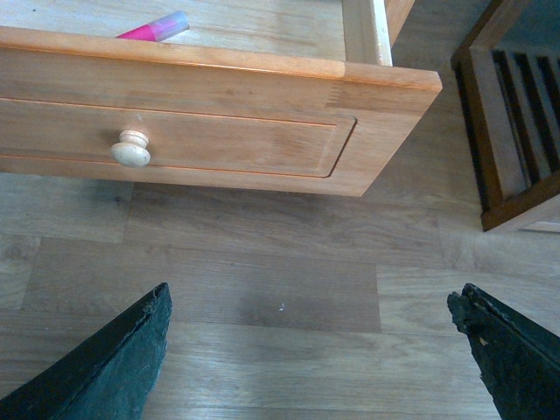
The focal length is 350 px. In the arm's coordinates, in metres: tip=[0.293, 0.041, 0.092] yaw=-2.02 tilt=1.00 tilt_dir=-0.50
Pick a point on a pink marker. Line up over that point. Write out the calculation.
Pink marker: pixel (164, 28)
Spot straight below the gripper: (256, 371)
Gap right in the picture ≈ -0.108 m
Gap up in the picture ≈ 0.266 m
Picture right, in the arm's axes = (cos(yaw), sin(yaw)) = (cos(-2.02), sin(-2.02)) = (-0.434, -0.901)
Picture up, in the arm's axes = (-sin(yaw), cos(yaw)) = (0.901, -0.434)
Move = gap right × picture right + gap up × picture up = -0.108 × (-0.434, -0.901) + 0.266 × (0.901, -0.434) = (0.287, -0.018) m
Goal = tip + move = (0.293, 0.041) + (0.287, -0.018) = (0.580, 0.023) m
Distance to move = √(0.287² + (-0.018)²) = 0.288 m
Already lined up (within 0.02 m)? 0.288 ≥ 0.02, so no
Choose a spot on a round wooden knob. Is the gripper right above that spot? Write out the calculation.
Round wooden knob: pixel (131, 153)
Spot straight below the gripper: (256, 371)
Gap right in the picture ≈ -0.099 m
Gap up in the picture ≈ 0.110 m
Picture right, in the arm's axes = (cos(yaw), sin(yaw)) = (cos(-2.02), sin(-2.02)) = (-0.434, -0.901)
Picture up, in the arm's axes = (-sin(yaw), cos(yaw)) = (0.901, -0.434)
Move = gap right × picture right + gap up × picture up = -0.099 × (-0.434, -0.901) + 0.110 × (0.901, -0.434) = (0.142, 0.041) m
Goal = tip + move = (0.293, 0.041) + (0.142, 0.041) = (0.435, 0.082) m
Distance to move = √(0.142² + 0.041²) = 0.148 m
Lined up (within 0.02 m)? 0.148 ≥ 0.02, so no
